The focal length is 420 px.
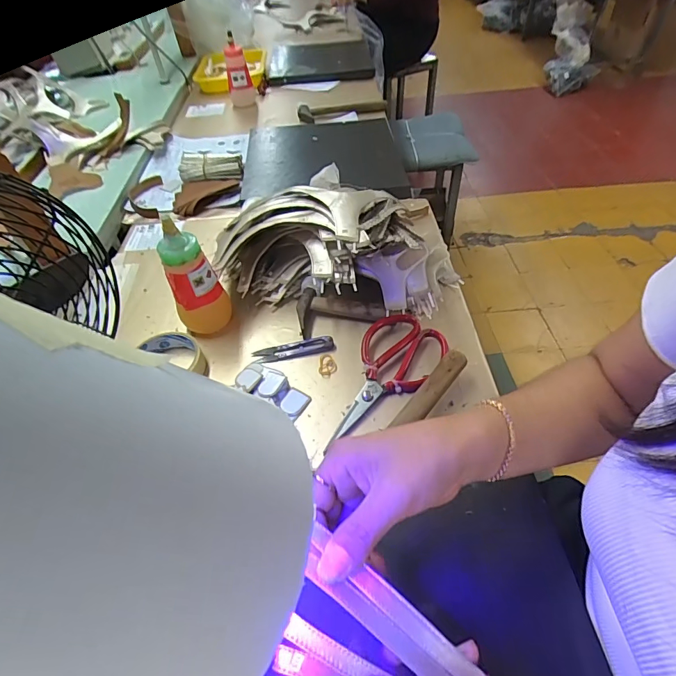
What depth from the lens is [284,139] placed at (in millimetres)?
877

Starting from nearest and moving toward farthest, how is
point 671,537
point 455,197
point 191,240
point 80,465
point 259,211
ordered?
1. point 80,465
2. point 671,537
3. point 191,240
4. point 259,211
5. point 455,197

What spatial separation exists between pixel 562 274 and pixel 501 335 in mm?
440

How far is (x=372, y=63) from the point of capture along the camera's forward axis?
150.0cm

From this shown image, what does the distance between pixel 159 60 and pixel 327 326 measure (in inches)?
40.10

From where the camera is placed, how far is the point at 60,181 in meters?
0.74

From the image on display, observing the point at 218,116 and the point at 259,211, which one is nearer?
the point at 259,211

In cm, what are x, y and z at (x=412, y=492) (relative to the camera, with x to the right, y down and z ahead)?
(4.1, 8.6, 23.2)

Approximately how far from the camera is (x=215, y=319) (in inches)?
21.35

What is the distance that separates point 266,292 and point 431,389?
0.867ft

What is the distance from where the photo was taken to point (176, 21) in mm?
1185

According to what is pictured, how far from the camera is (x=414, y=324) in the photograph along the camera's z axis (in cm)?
51.5

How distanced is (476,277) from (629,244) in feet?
2.18

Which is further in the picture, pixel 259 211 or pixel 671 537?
pixel 259 211

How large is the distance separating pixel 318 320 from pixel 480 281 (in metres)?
1.26

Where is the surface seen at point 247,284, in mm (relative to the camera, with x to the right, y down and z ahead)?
(-119, -70, 545)

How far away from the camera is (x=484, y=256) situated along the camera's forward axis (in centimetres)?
172.6

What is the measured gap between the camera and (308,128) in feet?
3.00

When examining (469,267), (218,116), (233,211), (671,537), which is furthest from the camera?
(469,267)

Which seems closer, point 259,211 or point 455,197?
point 259,211

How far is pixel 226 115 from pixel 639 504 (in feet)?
3.70

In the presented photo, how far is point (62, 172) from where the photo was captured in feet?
2.45

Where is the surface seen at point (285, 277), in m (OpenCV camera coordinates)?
(-0.071, -0.081, 0.562)
